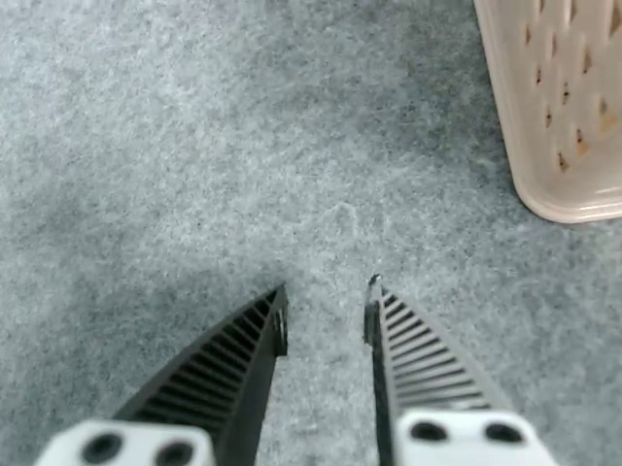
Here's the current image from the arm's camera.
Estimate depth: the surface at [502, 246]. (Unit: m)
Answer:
0.165 meters
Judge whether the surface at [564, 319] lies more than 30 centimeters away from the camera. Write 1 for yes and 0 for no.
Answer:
0
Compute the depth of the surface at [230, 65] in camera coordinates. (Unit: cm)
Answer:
20.6 centimeters
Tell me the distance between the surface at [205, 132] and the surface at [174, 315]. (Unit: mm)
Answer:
82 millimeters
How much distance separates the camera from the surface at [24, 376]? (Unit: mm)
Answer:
188 millimeters
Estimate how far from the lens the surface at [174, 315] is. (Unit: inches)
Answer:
7.2 inches
